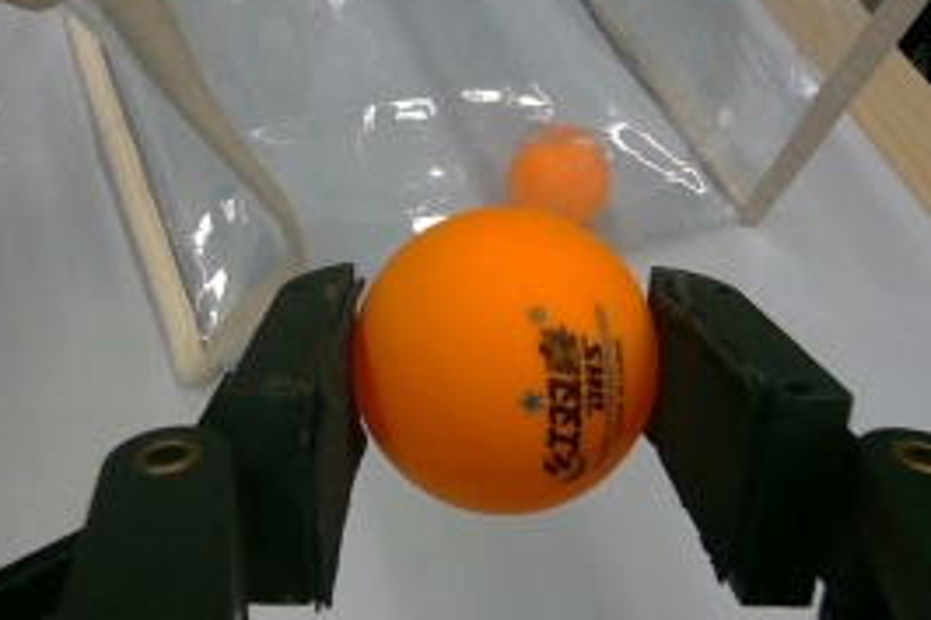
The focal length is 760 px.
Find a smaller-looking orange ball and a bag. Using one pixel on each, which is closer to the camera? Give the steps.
Smaller-looking orange ball: pixel (558, 169), depth ≈ 29.0 cm
Bag: pixel (344, 19), depth ≈ 35.5 cm
Comparison: 29.0 < 35.5
Answer: smaller-looking orange ball
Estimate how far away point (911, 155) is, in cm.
40.2
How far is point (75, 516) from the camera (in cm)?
22.9
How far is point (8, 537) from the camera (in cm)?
22.3
